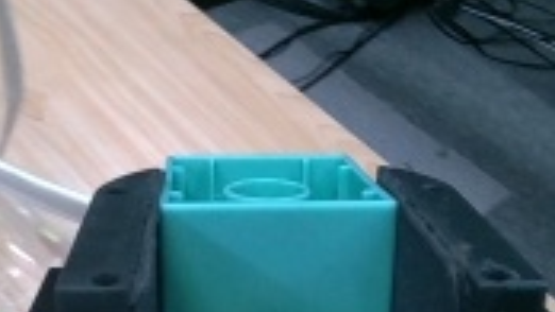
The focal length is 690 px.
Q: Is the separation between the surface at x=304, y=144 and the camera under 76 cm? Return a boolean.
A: true
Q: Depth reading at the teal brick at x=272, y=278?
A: 9 cm
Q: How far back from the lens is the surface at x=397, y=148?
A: 153 cm
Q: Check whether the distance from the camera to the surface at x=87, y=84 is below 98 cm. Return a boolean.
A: true
